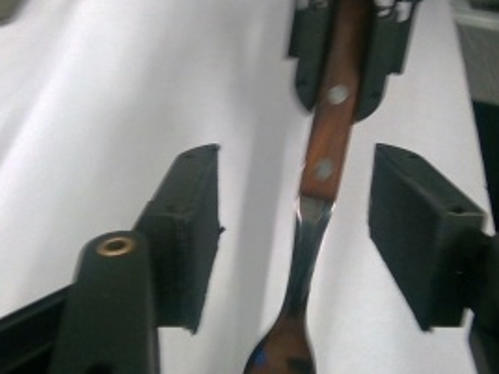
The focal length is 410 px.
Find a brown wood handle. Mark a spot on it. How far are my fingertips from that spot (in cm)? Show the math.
Where the fingertips would meet: at (293, 177), depth: about 11.4 cm
Brown wood handle: at (352, 19), depth: about 14.2 cm
Forward = object depth - fingertip depth = 14.2 - 11.4 = 2.8 cm
Right of the fingertips: about 2.3 cm
Down from the fingertips: about -5.4 cm
Straight-line distance = sqrt(forward^2 + right^2 + down^2) = sqrt(2.8^2 + 2.3^2 + (-5.4)^2) = 6.5 cm
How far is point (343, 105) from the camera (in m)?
0.14
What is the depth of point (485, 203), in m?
0.20
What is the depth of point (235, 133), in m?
0.20
